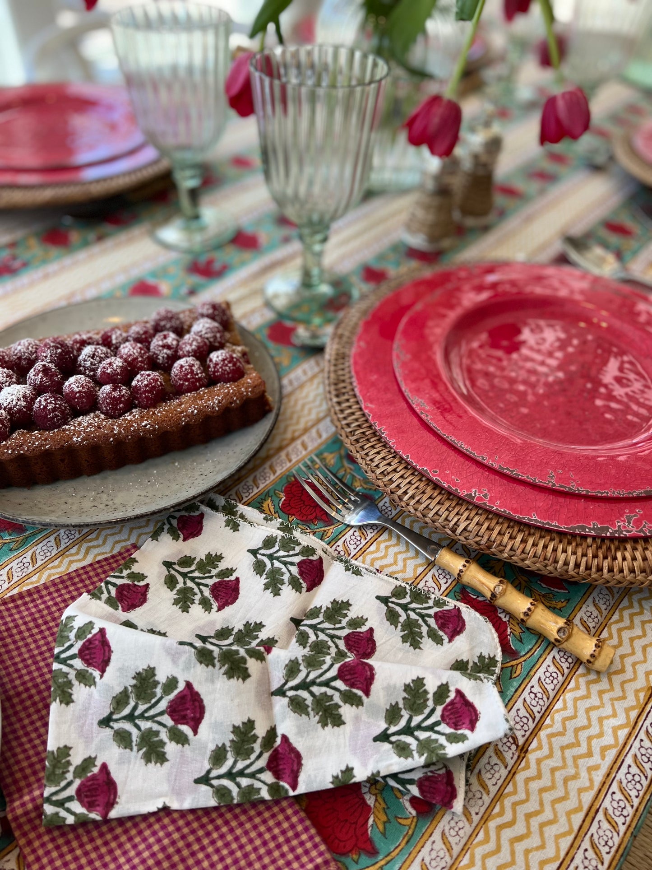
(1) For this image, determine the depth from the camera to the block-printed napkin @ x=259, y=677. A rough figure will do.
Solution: About 38cm
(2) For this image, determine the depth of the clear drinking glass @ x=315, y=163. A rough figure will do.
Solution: About 54cm
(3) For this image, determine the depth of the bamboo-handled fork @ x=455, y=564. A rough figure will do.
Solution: About 43cm
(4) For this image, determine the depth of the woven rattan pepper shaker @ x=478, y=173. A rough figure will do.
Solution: About 69cm
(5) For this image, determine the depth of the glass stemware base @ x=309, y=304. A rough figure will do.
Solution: About 61cm
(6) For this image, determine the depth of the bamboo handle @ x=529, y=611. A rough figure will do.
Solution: About 42cm
